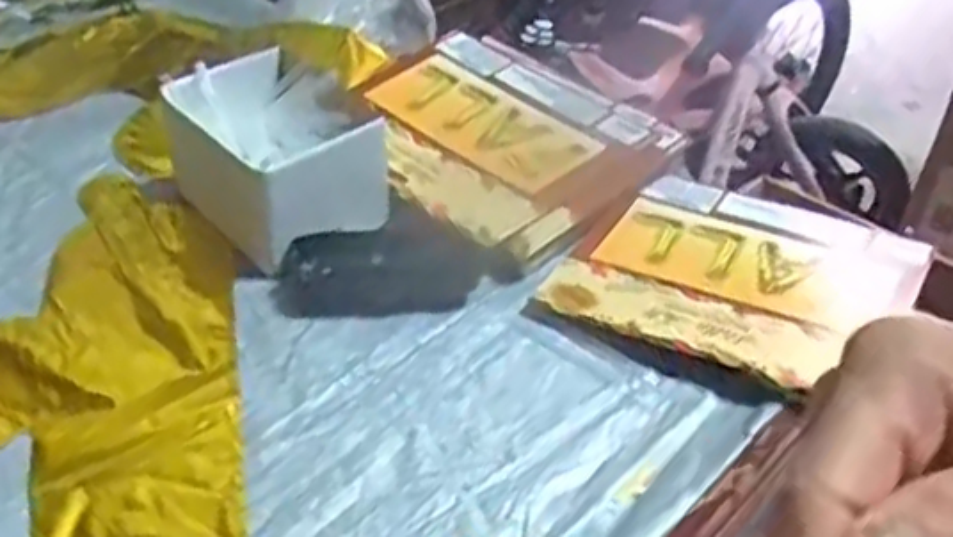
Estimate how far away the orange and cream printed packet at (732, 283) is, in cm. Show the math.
Opposite edges: (536, 298), (930, 247)
Real size ~ 23.5 cm
Size in the image = sqrt((930 - 536)**2 + (298 - 247)**2) = 397 px
Focal length ~ 1010 px
Distance from the camera = focal length * real size / size in the image = 1010 * 23.5 / 397 = 59.8 cm
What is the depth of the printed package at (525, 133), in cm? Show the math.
Opposite edges: (366, 81), (612, 200)
Real size ~ 18.7 cm
Size in the image = sqrt((612 - 366)**2 + (200 - 81)**2) = 273 px
Distance from the camera = focal length * real size / size in the image = 1010 * 18.7 / 273 = 69.2 cm
